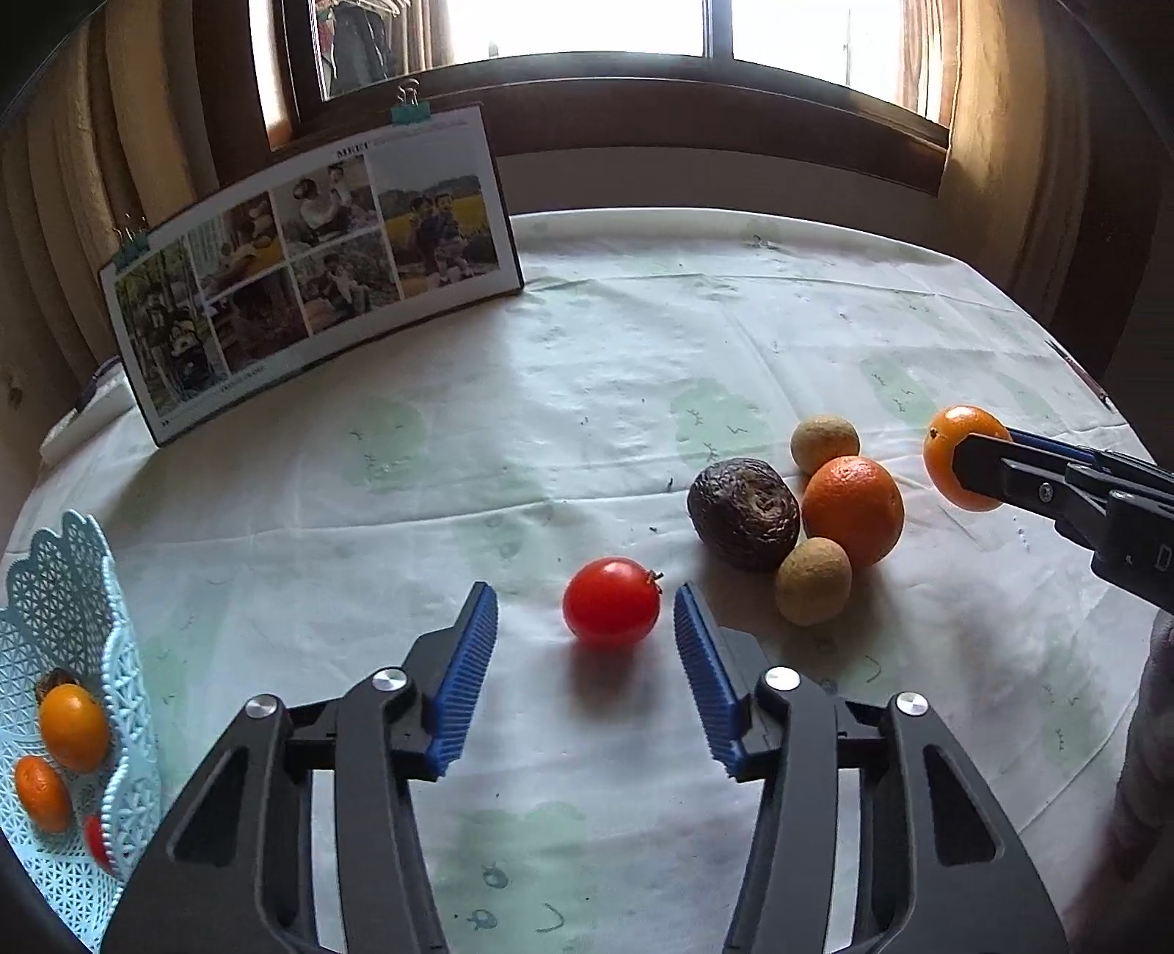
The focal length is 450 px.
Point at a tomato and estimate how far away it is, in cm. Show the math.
Position in the image: (613, 597)
Edge pixels: (562, 603), (660, 603)
Span in the image = 660 - 562 = 98 px
Physical span: about 2.7 cm
Depth = focal length * physical span / span in the image = 450 * 2.7 / 98 = 12.4 cm
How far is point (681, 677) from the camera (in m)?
0.123
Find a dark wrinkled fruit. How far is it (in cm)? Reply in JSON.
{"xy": [743, 511], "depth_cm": 13.6}
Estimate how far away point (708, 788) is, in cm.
9.9
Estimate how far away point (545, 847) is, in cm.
9.0
